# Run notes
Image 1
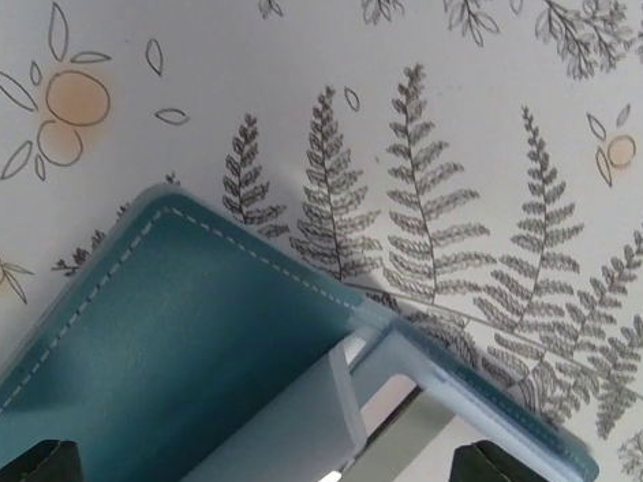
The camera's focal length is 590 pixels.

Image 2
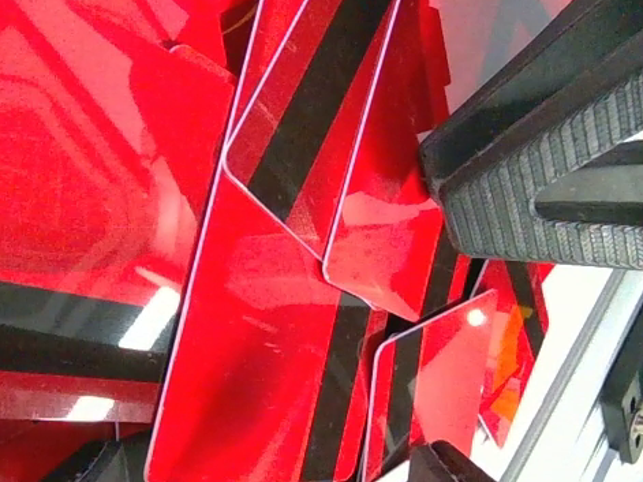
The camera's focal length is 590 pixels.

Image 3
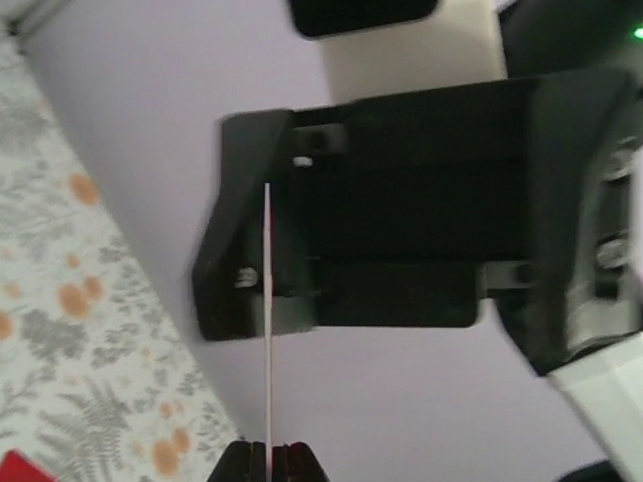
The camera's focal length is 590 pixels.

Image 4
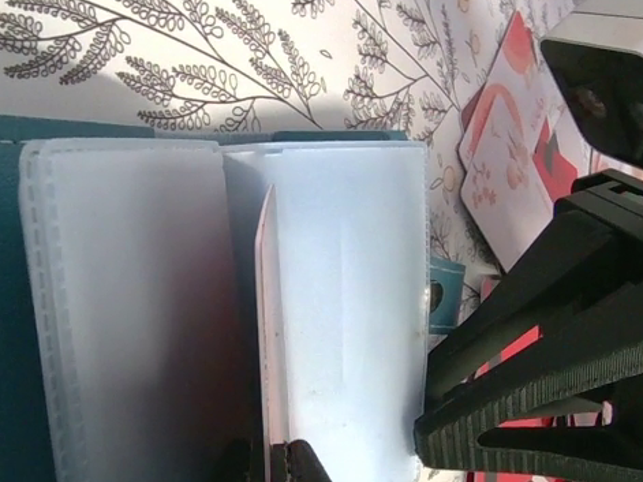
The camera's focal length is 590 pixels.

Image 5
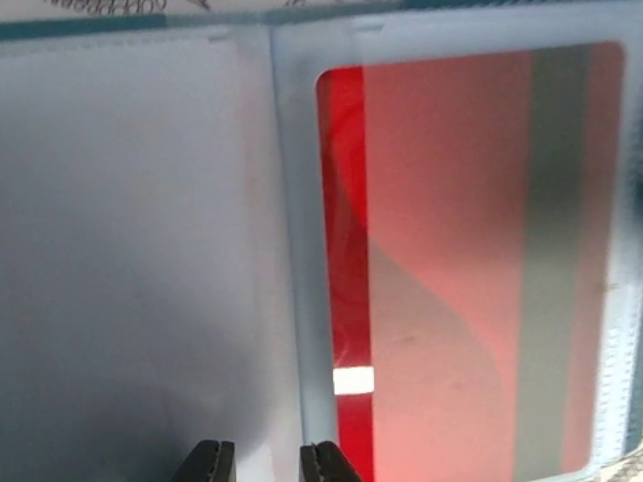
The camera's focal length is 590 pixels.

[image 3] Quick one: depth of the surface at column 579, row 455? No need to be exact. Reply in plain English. Roughly 748 mm from the viewpoint.
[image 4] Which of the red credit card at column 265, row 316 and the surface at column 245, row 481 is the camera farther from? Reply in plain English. The red credit card at column 265, row 316 is further.
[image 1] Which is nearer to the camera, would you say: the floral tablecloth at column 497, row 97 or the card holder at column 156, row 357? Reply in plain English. The card holder, by the look of it.
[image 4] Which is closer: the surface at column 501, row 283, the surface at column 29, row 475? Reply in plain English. The surface at column 29, row 475.
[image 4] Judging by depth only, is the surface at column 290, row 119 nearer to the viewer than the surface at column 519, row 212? yes
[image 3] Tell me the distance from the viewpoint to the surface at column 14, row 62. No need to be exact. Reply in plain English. It's roughly 715 mm from the lens.
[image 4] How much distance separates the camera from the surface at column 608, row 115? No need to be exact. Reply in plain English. About 162 mm.
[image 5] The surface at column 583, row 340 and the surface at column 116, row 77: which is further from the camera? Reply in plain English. The surface at column 583, row 340 sits farther back.
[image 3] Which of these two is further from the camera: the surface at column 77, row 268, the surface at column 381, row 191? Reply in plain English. The surface at column 77, row 268, by depth.
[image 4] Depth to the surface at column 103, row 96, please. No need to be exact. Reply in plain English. 103 mm from the camera.
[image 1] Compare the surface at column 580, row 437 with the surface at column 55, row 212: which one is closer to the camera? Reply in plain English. Pretty sure it's the surface at column 55, row 212.
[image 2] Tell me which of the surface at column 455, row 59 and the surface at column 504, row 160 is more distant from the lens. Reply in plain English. My answer is the surface at column 455, row 59.
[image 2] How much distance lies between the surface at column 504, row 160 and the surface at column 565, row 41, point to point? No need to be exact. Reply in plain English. Estimated: 35 mm.
